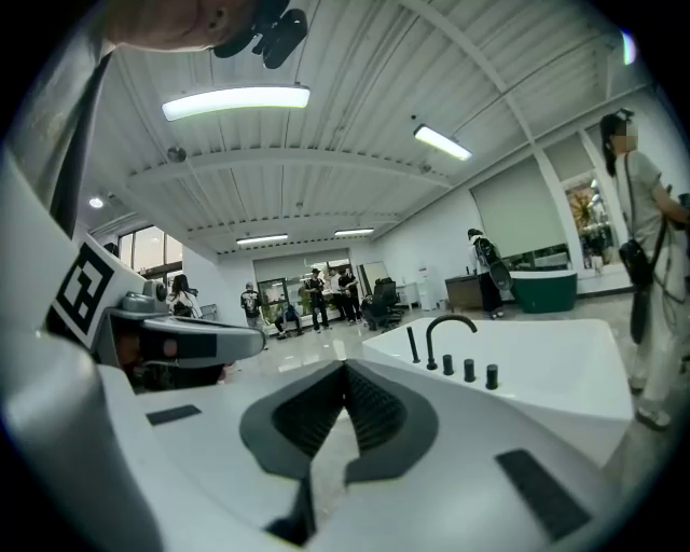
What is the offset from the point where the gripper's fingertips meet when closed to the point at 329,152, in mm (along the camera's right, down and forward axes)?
(-221, -1756, 1770)

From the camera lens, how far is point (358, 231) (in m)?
4.468

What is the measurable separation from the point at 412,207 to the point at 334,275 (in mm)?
3020

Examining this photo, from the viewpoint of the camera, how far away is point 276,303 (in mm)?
4804

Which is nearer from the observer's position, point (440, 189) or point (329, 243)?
point (440, 189)

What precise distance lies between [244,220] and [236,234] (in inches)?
26.78

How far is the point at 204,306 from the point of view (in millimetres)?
4001

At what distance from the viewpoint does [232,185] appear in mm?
1996

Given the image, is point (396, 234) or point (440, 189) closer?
point (440, 189)

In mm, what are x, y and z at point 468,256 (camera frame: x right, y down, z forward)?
(2818, -516, 3230)

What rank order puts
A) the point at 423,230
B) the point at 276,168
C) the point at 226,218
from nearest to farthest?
the point at 276,168 → the point at 226,218 → the point at 423,230

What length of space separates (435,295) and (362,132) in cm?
393.7

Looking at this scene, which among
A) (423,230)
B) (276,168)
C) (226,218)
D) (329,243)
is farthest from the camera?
(329,243)

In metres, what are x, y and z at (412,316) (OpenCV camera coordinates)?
(1.620, 0.934, 3.778)

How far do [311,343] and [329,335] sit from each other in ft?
1.699

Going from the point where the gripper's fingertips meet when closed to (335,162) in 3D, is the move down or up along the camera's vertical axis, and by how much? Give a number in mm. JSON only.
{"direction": "up", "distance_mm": 1605}

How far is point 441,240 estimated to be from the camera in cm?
382.0

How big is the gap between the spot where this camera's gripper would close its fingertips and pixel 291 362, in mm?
2934

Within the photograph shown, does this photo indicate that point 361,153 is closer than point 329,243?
Yes

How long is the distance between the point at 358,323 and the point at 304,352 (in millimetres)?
1798

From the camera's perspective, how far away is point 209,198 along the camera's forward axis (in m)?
1.854

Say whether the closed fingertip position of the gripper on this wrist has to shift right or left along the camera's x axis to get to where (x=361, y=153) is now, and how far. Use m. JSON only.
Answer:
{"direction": "right", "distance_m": 0.236}

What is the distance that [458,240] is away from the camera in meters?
3.394

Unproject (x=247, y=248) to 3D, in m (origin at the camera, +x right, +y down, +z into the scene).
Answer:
(-3.100, -0.939, 4.616)

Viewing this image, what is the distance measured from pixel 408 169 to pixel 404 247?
9.262 ft

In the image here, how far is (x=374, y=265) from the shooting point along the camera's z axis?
19.361ft

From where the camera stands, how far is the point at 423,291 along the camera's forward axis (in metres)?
4.053
